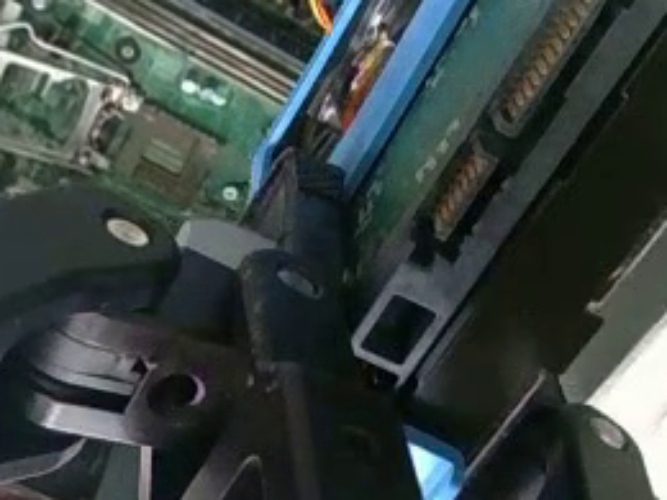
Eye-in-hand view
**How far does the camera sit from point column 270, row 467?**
3.4 inches

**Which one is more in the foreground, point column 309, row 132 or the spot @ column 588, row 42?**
the spot @ column 588, row 42

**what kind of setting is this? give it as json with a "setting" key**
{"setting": "inside of an opened computer or similar electronic device"}

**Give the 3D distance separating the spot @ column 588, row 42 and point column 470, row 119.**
0.7 inches

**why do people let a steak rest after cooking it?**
resting helps the meat hold on to its juices when you cut it.

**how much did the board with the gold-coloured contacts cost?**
i can't tell what it cost from a photo.

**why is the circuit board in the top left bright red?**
it's actually green, not red.

